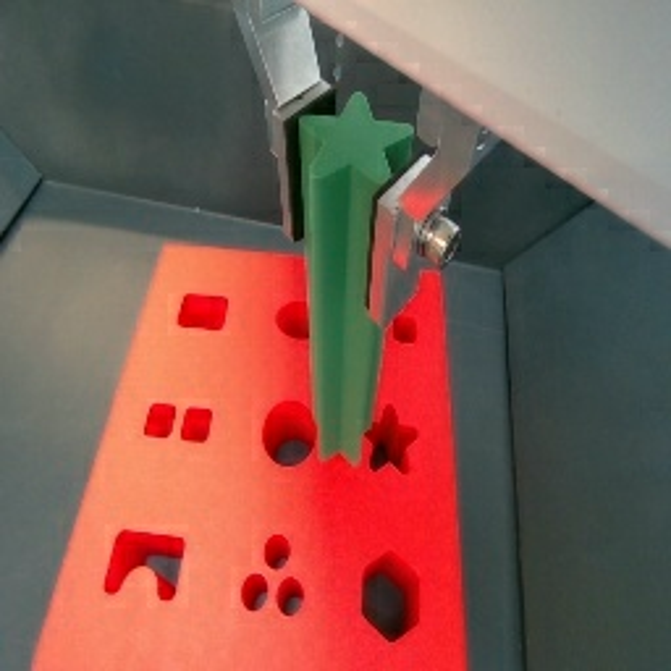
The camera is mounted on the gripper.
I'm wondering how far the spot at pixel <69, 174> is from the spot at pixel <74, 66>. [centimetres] Somewhere around 9.4 centimeters.
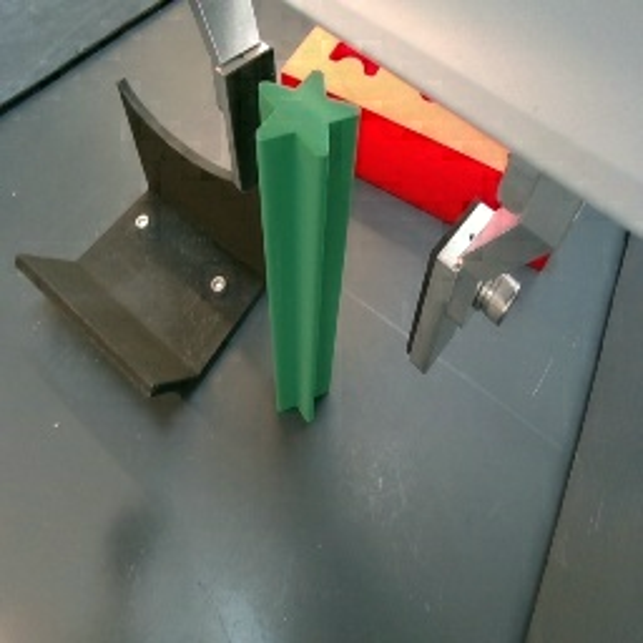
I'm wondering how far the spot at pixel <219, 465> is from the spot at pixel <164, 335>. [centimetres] Somewhere around 7.5 centimeters.
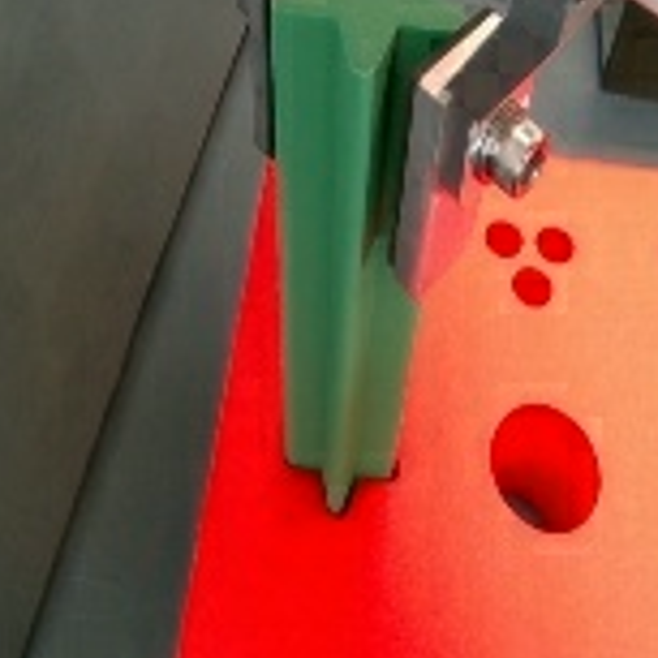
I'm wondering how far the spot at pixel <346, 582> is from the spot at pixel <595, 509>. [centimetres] Somewhere around 8.1 centimeters.
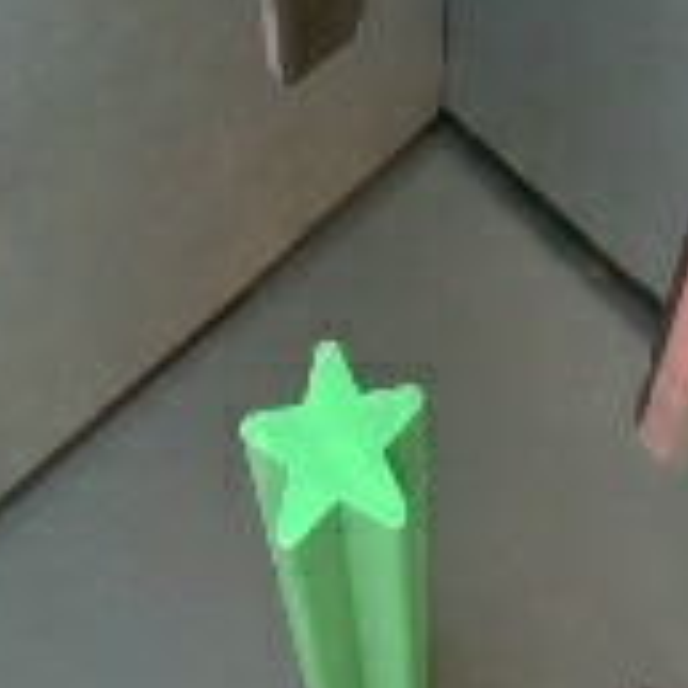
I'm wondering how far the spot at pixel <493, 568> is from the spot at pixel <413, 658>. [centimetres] Somewhere around 12.0 centimeters.
